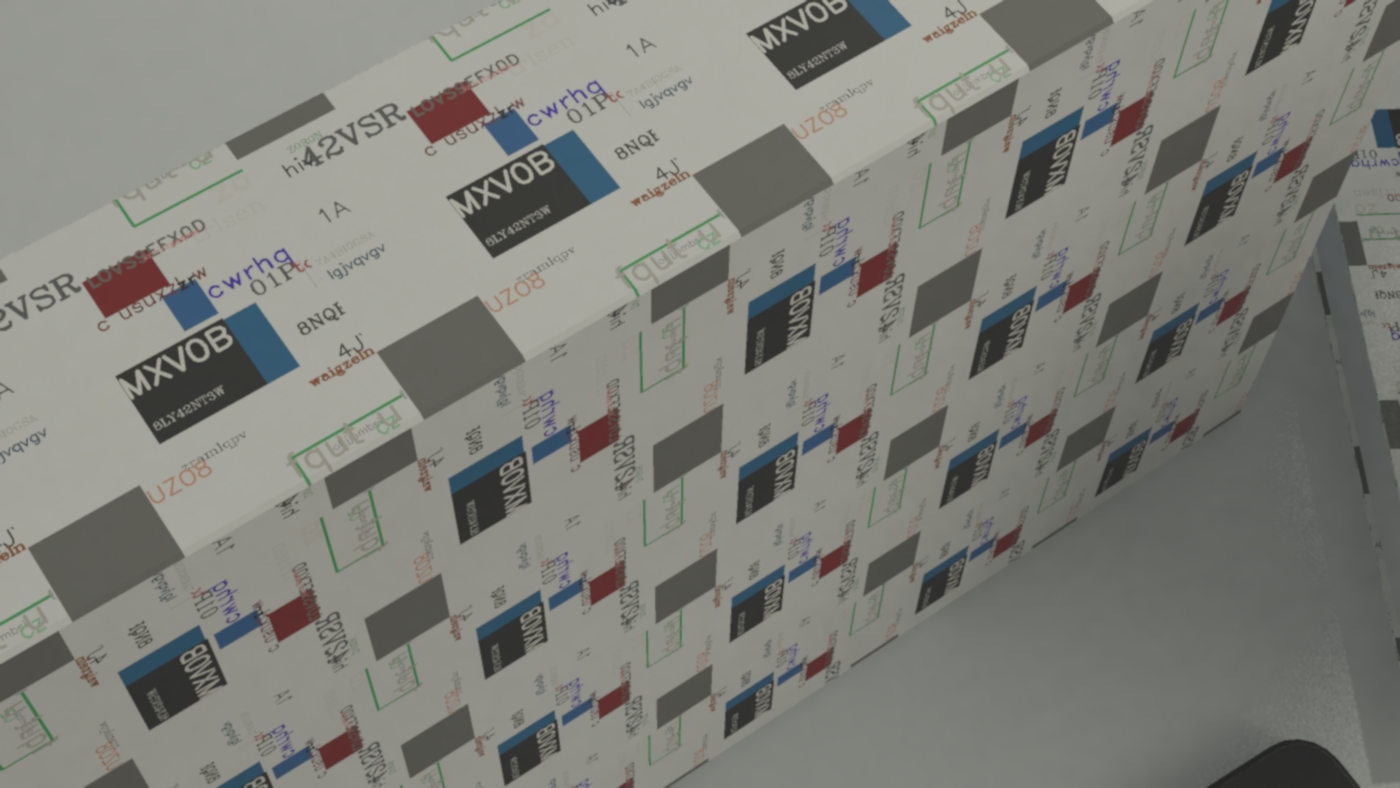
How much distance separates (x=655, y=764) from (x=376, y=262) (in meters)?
0.19

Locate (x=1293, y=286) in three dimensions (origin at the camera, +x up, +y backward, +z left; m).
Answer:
(0.024, -0.501, -0.132)

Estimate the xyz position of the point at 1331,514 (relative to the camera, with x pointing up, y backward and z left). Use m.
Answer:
(-0.029, -0.539, -0.151)

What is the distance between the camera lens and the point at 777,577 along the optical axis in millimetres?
442

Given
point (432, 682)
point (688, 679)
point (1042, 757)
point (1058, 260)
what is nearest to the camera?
point (432, 682)

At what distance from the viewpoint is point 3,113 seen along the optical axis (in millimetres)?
594

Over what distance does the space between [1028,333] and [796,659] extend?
0.338 ft

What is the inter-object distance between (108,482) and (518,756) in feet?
0.48

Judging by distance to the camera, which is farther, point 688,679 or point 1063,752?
point 1063,752

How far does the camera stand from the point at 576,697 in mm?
425

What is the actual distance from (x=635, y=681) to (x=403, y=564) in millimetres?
108

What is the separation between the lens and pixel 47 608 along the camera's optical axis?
0.29 meters

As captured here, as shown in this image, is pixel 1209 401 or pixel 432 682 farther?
pixel 1209 401

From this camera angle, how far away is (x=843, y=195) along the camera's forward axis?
33.4 cm

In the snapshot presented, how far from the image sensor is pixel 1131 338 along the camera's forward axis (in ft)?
1.51

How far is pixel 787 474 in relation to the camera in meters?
0.40

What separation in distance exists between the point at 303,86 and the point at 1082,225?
0.27 metres

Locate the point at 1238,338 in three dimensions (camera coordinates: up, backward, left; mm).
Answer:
(12, -505, -121)

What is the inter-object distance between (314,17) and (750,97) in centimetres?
30.2

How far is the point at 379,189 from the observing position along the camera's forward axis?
12.89 inches

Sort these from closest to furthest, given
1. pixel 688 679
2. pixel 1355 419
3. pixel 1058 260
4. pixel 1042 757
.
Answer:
pixel 1058 260 → pixel 688 679 → pixel 1042 757 → pixel 1355 419

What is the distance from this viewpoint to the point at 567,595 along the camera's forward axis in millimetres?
386
